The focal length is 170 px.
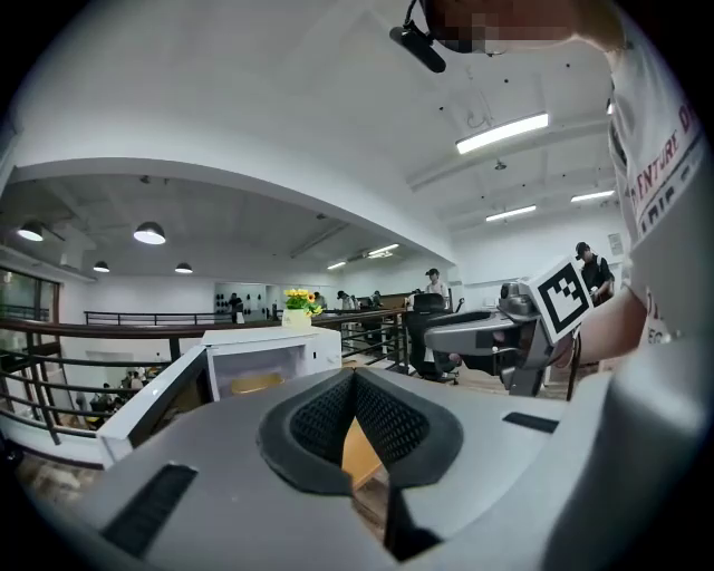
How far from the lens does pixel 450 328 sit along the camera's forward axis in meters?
0.171

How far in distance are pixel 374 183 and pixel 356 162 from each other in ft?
1.323

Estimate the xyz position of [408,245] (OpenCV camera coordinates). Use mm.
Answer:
(1013, -738, 3055)

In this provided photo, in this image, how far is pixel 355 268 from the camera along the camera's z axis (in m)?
5.953

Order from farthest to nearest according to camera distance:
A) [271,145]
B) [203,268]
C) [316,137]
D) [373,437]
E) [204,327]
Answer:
[203,268] > [316,137] > [271,145] > [204,327] > [373,437]

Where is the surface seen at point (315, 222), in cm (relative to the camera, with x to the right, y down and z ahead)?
(-99.0, -154.2, 394.9)

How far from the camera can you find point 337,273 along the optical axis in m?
5.914

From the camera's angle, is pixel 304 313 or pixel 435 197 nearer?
pixel 304 313

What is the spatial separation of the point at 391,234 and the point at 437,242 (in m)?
1.826

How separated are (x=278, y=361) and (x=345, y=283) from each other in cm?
527.0

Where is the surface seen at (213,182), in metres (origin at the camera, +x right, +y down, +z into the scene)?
(-1.173, -0.851, 1.016)

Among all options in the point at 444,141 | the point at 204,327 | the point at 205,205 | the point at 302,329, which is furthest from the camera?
the point at 205,205

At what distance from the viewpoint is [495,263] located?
12.722ft

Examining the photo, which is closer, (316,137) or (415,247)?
(316,137)

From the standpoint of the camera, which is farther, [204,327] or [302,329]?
[204,327]

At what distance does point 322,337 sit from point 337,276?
17.740ft

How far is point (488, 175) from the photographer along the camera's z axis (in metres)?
2.494

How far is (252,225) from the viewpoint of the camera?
365.2cm

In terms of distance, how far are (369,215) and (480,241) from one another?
13.230 ft

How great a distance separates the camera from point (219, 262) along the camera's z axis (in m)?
4.126

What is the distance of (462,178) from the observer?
269.9 centimetres

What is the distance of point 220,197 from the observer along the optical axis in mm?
2487

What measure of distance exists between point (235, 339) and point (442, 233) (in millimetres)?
4732
